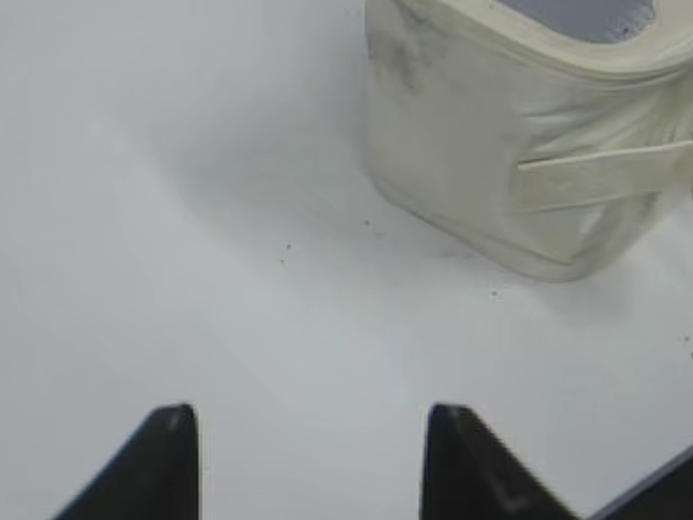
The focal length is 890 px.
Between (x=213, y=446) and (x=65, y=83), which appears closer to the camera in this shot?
(x=213, y=446)

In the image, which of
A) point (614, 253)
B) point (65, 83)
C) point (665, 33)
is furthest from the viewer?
point (65, 83)

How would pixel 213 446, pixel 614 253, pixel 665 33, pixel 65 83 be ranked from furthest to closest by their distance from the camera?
pixel 65 83 → pixel 614 253 → pixel 213 446 → pixel 665 33

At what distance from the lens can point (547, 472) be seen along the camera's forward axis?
1.232ft

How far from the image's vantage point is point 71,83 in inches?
21.52

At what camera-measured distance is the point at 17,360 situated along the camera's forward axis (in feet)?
1.364

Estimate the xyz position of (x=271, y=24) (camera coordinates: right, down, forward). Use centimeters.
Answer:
(-4.9, -15.5, 57.9)

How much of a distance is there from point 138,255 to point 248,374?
96mm

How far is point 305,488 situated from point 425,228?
0.154m

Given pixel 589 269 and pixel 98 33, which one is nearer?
pixel 589 269

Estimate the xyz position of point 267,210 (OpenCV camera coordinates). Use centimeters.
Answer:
(-4.2, -2.7, 47.2)

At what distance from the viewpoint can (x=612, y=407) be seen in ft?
1.291

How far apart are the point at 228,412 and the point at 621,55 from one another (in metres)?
0.219

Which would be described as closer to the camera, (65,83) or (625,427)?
(625,427)

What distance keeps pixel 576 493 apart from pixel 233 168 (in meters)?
0.246

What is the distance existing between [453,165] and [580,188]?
0.182 feet

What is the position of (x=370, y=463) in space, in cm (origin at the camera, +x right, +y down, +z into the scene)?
(1.0, 8.5, 37.9)

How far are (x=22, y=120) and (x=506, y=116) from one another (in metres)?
0.311

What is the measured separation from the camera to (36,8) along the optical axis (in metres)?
0.601

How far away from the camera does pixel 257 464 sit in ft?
1.245

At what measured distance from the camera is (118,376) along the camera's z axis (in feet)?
1.341

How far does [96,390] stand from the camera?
404 millimetres

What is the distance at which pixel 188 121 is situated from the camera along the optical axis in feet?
1.708
